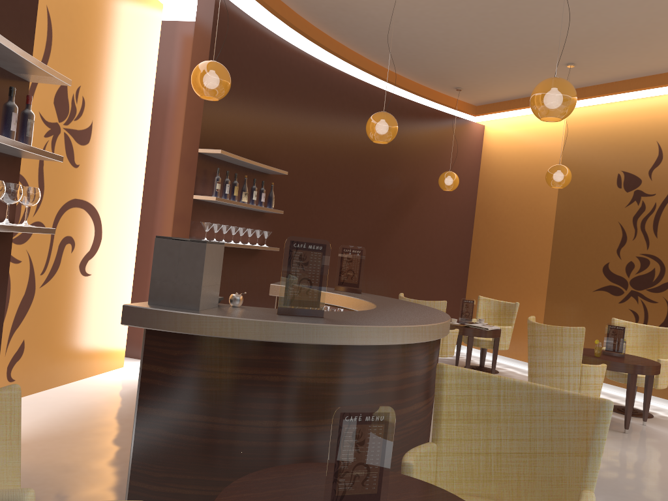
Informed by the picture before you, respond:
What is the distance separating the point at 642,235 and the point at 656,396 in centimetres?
200

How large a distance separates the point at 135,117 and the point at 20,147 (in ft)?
9.72

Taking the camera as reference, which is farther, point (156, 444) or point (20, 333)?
point (20, 333)

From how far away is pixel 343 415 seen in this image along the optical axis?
171 centimetres

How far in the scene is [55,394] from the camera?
483cm

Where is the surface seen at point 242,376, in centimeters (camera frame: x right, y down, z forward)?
(-44, 60, 277)

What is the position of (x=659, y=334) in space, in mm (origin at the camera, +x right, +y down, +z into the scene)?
(3767, 977, 6688)

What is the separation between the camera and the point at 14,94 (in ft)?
9.91

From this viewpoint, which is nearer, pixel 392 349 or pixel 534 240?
pixel 392 349

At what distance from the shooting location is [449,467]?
254 cm

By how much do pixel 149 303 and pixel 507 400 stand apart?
5.75 ft

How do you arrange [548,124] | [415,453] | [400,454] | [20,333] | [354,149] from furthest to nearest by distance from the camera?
1. [548,124]
2. [354,149]
3. [20,333]
4. [400,454]
5. [415,453]

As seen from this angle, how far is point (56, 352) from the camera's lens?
5008 mm

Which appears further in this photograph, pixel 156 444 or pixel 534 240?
pixel 534 240

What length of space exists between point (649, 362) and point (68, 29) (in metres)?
6.23

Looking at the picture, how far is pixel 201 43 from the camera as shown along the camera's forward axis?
5.55m

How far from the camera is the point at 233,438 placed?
109 inches

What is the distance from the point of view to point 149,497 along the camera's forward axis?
9.07ft

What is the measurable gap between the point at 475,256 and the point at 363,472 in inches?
323

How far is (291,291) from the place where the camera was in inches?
119

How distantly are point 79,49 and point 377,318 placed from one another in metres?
3.54

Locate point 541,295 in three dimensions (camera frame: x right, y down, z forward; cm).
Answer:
(306, 66, 852)

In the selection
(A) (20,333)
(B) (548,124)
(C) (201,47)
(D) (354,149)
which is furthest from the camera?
(B) (548,124)
